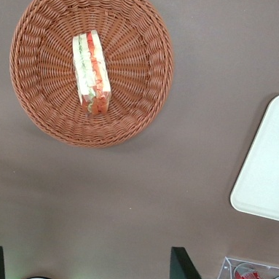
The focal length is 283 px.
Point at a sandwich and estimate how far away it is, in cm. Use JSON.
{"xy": [92, 72], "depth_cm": 45.6}
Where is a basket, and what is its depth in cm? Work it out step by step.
Position in the image: (44, 91)
Opposite edges: (9, 64), (172, 64)
Size in pixels = 172 - 9 = 163 px
True size ≈ 29.3 cm
Distance = focal length · true size / size in pixels = 283 · 29.3 / 163 = 50.9 cm
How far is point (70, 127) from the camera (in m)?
0.57
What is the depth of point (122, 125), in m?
0.56
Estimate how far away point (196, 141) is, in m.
0.59
